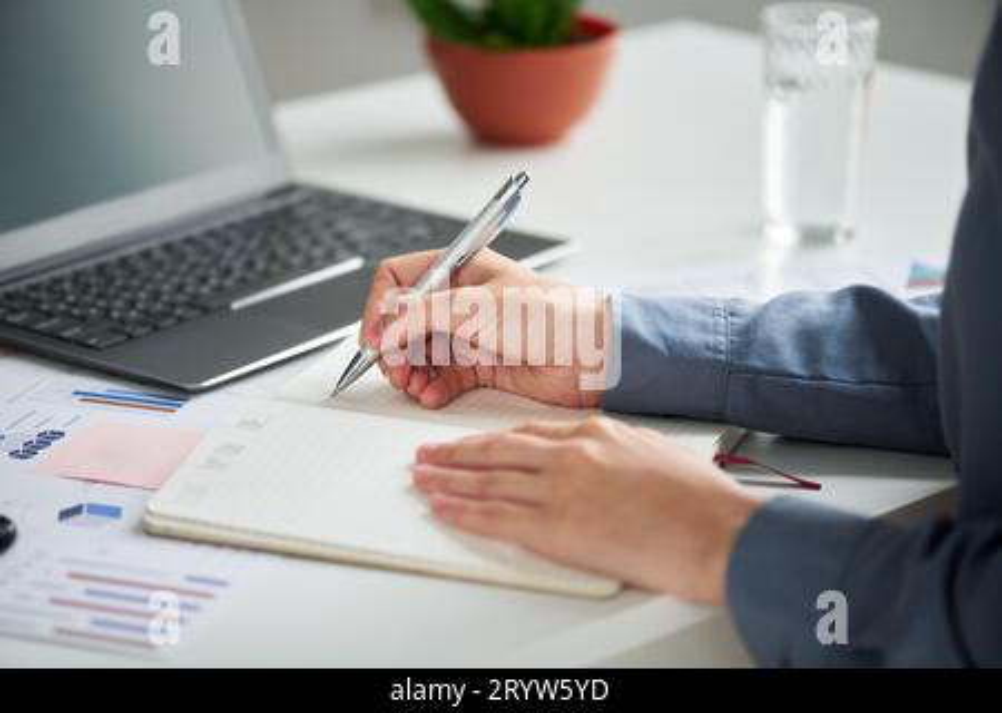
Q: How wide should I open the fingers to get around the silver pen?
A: 1.0 cm.
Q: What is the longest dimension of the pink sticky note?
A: 7.1 cm.
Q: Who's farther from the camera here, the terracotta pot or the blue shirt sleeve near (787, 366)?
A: The terracotta pot.
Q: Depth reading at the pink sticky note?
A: 106.8 cm.
